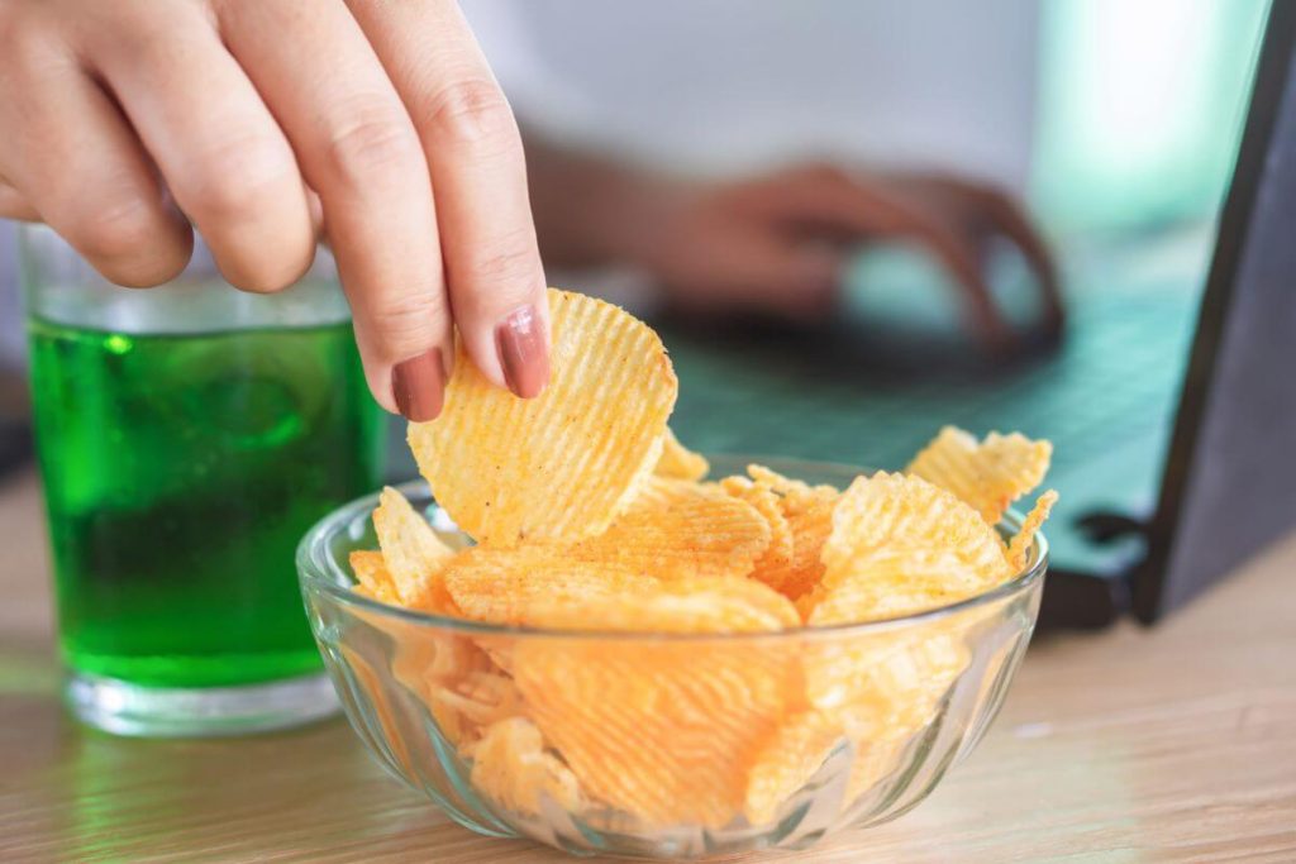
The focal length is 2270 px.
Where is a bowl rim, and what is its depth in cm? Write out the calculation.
Location: (487, 629)
Edge pixels: (301, 572), (1042, 577)
Size in the image = √((1042 - 301)² + (577 - 572)²) = 741 px
True size ≈ 13.4 cm
Depth = focal length × true size / size in the image = 2270 × 13.4 / 741 = 41.0 cm
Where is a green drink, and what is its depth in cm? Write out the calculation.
Location: (191, 487)
Edge pixels: (199, 247), (203, 733)
Size in the image = √((203 - 199)² + (733 - 247)²) = 486 px
True size ≈ 10.5 cm
Depth = focal length × true size / size in the image = 2270 × 10.5 / 486 = 49.0 cm
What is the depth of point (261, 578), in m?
0.49
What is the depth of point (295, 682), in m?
0.49
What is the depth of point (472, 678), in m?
0.40
